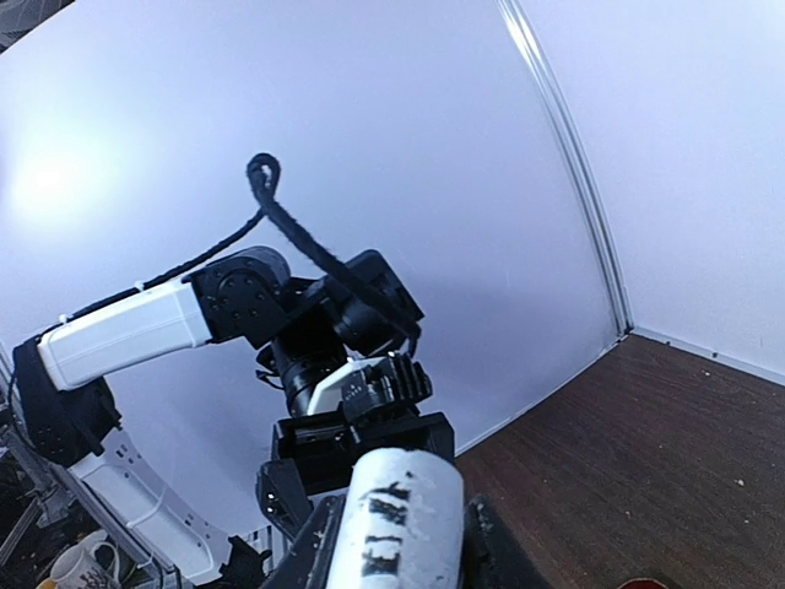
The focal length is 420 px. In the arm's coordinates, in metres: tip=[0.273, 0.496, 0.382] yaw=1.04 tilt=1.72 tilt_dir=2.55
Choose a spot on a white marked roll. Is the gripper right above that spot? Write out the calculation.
White marked roll: at (401, 522)
Spot straight below the gripper: below the picture
Gap right in the picture ≈ 0.008 m
Gap up in the picture ≈ -0.024 m (measured in the arm's xy plane; from this camera angle, the point appears above the landing spot)
Picture right, in the arm's axes = (cos(yaw), sin(yaw)) = (cos(1.04), sin(1.04)) = (0.506, 0.862)
Picture up, in the arm's axes = (-sin(yaw), cos(yaw)) = (-0.862, 0.506)
Move = gap right * picture right + gap up * picture up = 0.008 * (0.506, 0.862) + (-0.024) * (-0.862, 0.506) = (0.025, -0.005) m
Target = tip + move = (0.273, 0.496) + (0.025, -0.005) = (0.298, 0.491) m
Distance to move = sqrt(0.025^2 + (-0.005)^2) = 0.025 m
Lined up (within 0.02 m)? 0.025 >= 0.02, so no
